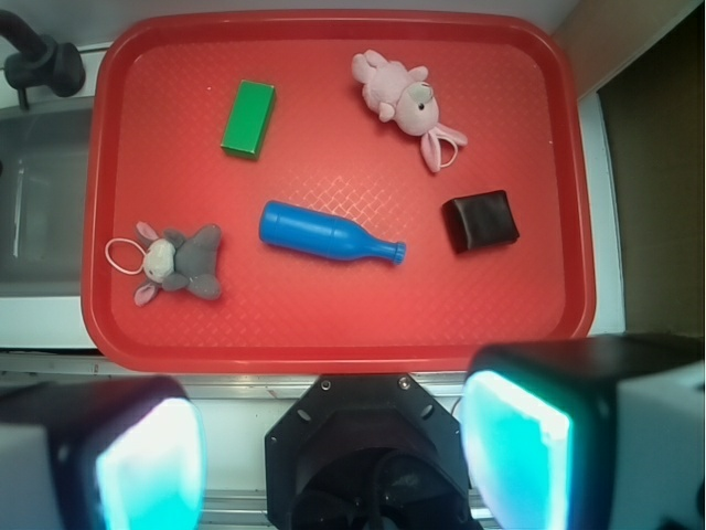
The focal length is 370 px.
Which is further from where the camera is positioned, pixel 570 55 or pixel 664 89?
pixel 570 55

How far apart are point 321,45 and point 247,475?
35.2cm

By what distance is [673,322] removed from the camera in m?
0.253

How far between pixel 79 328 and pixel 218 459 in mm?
151

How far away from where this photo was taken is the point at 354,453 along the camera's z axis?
0.194m

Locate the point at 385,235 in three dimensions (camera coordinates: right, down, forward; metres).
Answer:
(0.040, -0.027, 0.289)

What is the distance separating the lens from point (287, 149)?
0.291m

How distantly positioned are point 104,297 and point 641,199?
1.438 feet

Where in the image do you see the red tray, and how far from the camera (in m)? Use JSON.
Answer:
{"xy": [332, 331], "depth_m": 0.282}

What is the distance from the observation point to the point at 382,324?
284 mm

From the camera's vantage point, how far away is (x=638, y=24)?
0.708ft

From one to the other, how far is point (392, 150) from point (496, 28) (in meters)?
0.146

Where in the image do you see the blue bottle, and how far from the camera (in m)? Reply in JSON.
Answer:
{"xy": [324, 234], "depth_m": 0.260}

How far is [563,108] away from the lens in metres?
0.295

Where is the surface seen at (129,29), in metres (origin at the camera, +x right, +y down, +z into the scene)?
(-0.175, -0.205, 0.289)

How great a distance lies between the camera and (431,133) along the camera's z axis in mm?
280

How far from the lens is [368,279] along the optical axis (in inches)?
11.25
